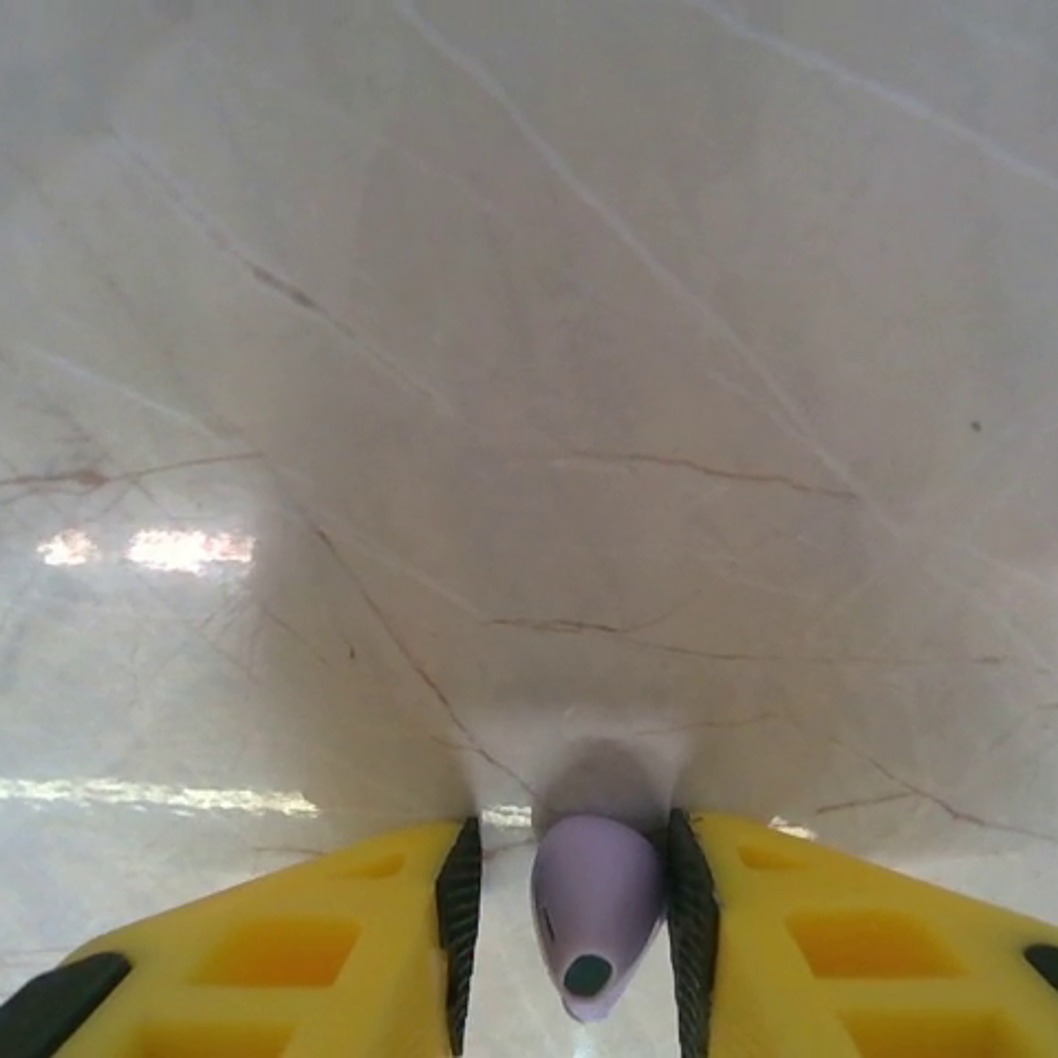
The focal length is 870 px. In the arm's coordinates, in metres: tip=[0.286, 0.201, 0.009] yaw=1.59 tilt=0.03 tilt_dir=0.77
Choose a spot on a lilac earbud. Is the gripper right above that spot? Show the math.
Lilac earbud: pixel (596, 882)
Going straight down, the gripper lands at: (567, 858)
Gap right in the picture ≈ 0.002 m
Gap up in the picture ≈ 0.005 m (measured in the arm's xy plane; from this camera angle, the point appears below the landing spot)
Picture right, in the arm's axes = (cos(yaw), sin(yaw)) = (cos(1.59), sin(1.59)) = (-0.019, 1.000)
Picture up, in the arm's axes = (-sin(yaw), cos(yaw)) = (-1.000, -0.019)
Move = gap right · picture right + gap up · picture up = 0.002 · (-0.019, 1.000) + 0.005 · (-1.000, -0.019) = (-0.005, 0.002) m
New position = tip + move = (0.286, 0.201) + (-0.005, 0.002) = (0.281, 0.203) m
Distance to move = √((-0.005)² + 0.002²) = 0.005 m
Lined up (within 0.02 m)? 0.005 < 0.02, so yes
